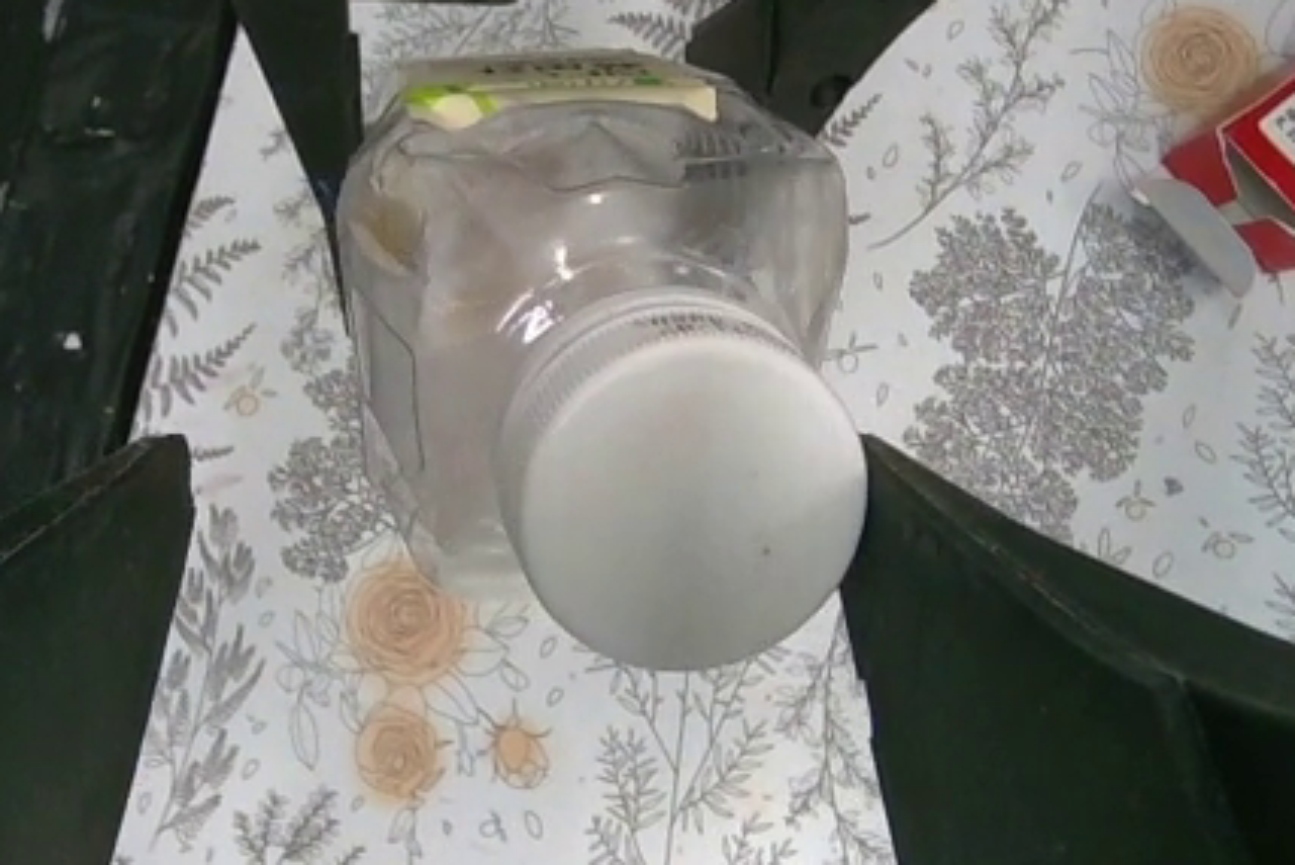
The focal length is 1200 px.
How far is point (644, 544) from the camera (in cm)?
12.5
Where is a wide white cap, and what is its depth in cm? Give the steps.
Pixel: (680, 465)
Endpoints: (594, 307), (765, 649)
Span in pixels = √((765 − 594)² + (649 − 307)²) = 382 px
Real span ≈ 4.2 cm
Distance = focal length × real span ÷ span in pixels = 1200 × 4.2 ÷ 382 = 13.2 cm
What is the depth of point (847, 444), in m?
0.126
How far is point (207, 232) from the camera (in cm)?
42.1
